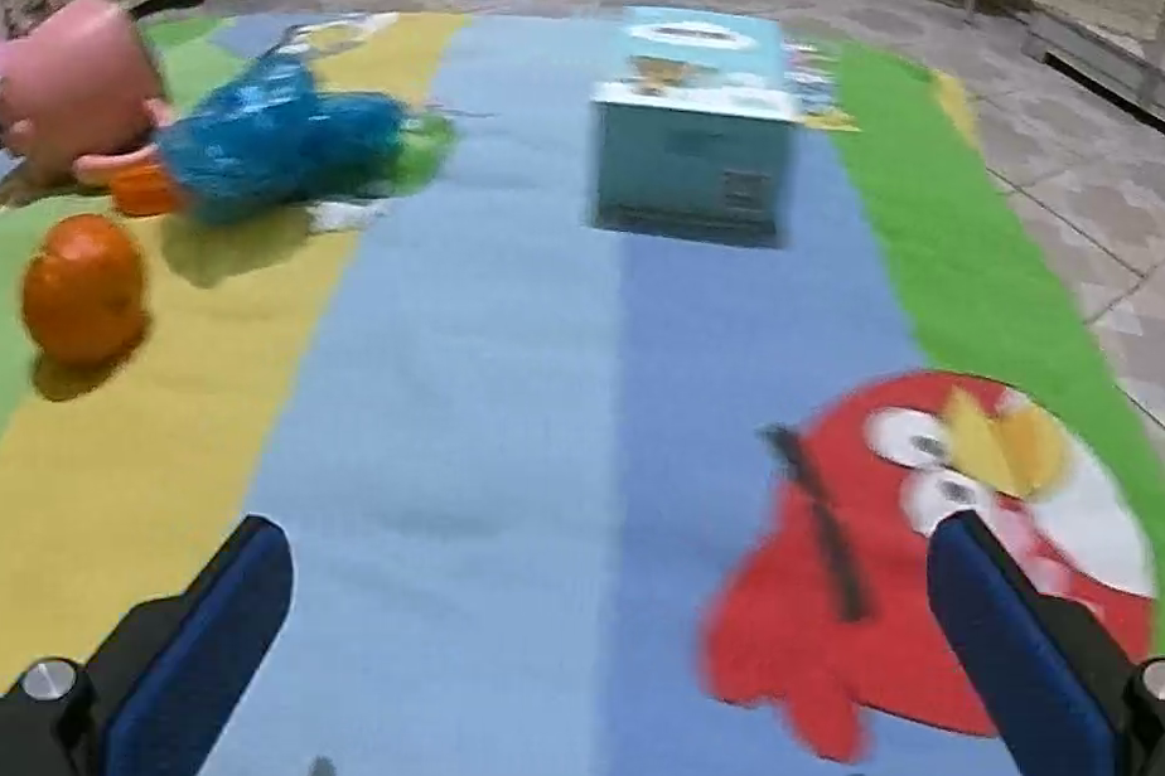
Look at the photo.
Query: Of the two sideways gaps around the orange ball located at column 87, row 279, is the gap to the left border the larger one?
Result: no
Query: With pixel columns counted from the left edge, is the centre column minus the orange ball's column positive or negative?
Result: positive
